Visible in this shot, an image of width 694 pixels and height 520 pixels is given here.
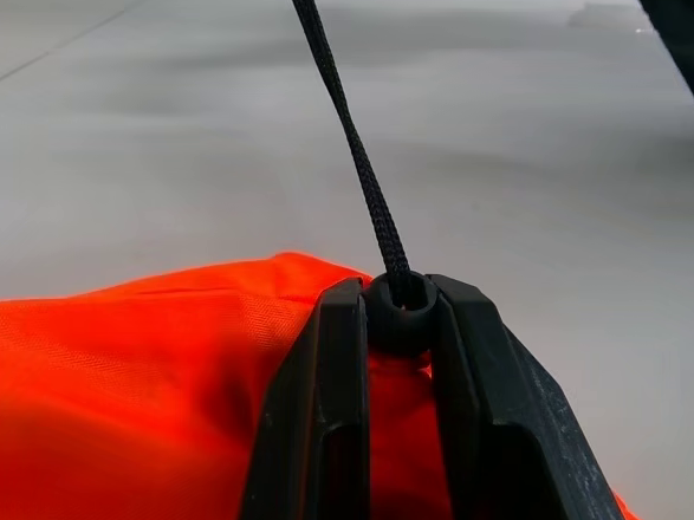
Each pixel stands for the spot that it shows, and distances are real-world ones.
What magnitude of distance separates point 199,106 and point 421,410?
0.198 metres

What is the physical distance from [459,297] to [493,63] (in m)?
0.233

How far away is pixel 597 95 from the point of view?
0.243m

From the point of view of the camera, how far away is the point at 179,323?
0.106 meters

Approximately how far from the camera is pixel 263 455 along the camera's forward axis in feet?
0.202

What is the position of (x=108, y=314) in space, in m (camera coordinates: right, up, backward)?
(-0.056, -0.013, -0.109)

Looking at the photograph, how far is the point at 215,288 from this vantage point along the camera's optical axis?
0.114 metres

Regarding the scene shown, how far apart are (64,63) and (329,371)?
0.296 m

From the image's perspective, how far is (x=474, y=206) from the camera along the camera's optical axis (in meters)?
0.176

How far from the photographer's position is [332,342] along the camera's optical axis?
0.238ft

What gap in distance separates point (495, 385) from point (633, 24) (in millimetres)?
367

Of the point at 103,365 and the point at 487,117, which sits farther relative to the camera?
the point at 487,117

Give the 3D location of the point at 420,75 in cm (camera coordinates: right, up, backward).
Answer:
(4.1, 10.3, -25.7)

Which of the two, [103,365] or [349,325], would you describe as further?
[103,365]

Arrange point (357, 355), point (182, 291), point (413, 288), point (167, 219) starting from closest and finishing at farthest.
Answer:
1. point (357, 355)
2. point (413, 288)
3. point (182, 291)
4. point (167, 219)

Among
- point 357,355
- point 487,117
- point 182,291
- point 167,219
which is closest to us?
point 357,355

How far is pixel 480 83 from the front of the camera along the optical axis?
251mm

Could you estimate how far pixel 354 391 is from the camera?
6.4 centimetres

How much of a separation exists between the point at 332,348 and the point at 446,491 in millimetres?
33

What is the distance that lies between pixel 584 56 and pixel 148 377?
30.1cm

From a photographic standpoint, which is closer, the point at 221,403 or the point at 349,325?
the point at 349,325

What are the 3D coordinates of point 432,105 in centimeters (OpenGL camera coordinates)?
(4.2, 7.7, -23.2)

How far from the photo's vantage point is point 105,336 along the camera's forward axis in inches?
4.15
